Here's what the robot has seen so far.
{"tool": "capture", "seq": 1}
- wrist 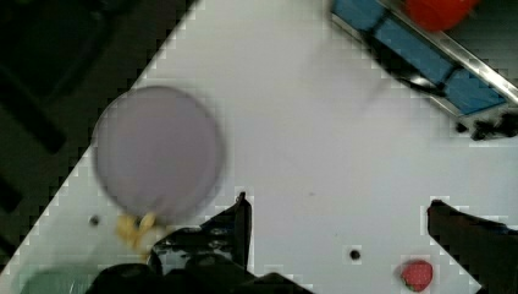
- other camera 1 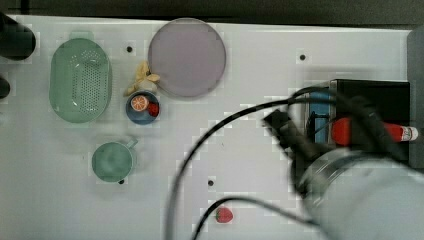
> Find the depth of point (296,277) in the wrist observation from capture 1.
52.3 centimeters
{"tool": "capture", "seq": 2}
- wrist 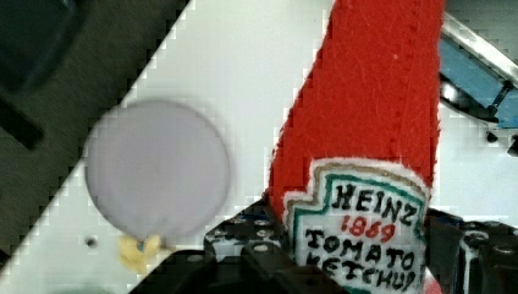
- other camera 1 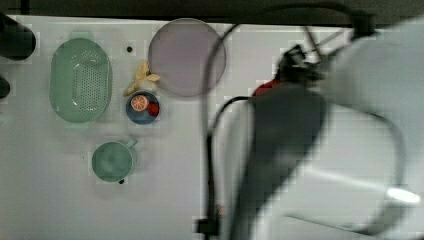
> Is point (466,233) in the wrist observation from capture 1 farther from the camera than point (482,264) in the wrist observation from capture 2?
yes
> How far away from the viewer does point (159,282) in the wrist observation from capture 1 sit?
9.6 centimeters
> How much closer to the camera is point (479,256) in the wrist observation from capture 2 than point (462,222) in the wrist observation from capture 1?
3.6 centimeters
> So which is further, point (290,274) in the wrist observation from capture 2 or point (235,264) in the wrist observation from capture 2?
point (235,264) in the wrist observation from capture 2
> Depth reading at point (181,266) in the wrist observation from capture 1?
10.5 centimeters
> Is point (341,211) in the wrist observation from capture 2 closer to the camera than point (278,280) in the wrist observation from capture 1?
no
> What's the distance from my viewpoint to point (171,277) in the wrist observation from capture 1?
10.1 centimeters
